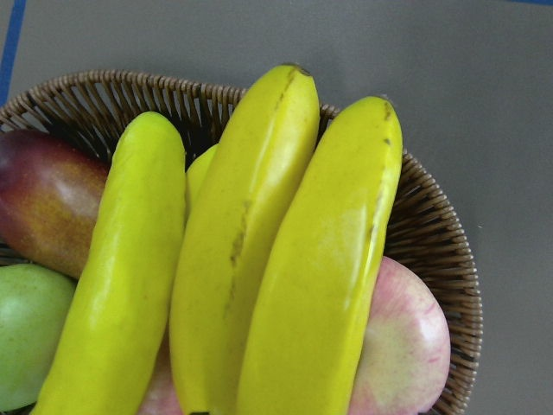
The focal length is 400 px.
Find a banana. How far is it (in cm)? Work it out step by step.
Location: (302, 354)
Edge pixels: (272, 248), (377, 271)
Size in the image = √((377 − 272)² + (271 − 248)²) = 107 px
Real size ≈ 3.7 cm
Distance from the camera = focal length × real size / size in the image = 400 × 3.7 / 107 = 13.8 cm
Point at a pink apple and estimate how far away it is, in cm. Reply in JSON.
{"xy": [403, 363], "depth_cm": 15.8}
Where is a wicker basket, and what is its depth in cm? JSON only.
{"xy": [85, 108], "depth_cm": 24.2}
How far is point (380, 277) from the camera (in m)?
0.168
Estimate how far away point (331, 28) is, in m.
0.250
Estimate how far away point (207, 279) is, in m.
0.152
